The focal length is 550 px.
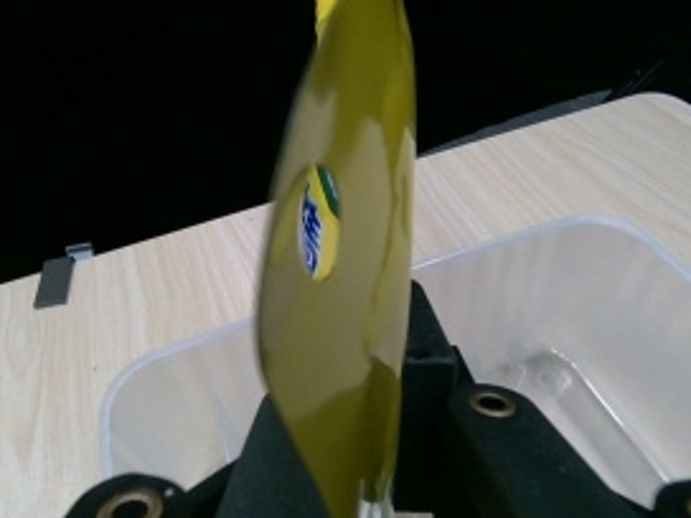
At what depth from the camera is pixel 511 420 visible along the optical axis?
0.069 m

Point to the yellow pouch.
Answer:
[341, 260]

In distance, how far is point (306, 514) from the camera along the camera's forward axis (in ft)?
0.177

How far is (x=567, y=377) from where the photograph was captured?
300mm

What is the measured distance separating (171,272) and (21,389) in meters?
0.116

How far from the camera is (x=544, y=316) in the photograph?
0.963 ft

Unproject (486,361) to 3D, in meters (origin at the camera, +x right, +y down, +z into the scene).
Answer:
(0.076, 0.056, 0.303)

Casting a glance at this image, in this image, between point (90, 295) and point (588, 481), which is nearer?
point (588, 481)

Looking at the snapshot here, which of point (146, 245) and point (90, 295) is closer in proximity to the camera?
point (90, 295)

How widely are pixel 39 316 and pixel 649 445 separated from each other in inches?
14.23

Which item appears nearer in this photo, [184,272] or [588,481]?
[588,481]

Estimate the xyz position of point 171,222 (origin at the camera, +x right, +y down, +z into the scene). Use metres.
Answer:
(-0.286, -0.060, 0.888)

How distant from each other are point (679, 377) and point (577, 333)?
5.5 centimetres

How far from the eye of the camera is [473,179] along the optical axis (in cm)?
42.2

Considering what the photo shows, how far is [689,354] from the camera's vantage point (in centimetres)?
23.8

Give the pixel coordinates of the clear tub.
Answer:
(585, 349)

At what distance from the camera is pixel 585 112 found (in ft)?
1.561

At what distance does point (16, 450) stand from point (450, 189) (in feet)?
1.075

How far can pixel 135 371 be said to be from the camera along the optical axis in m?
0.213
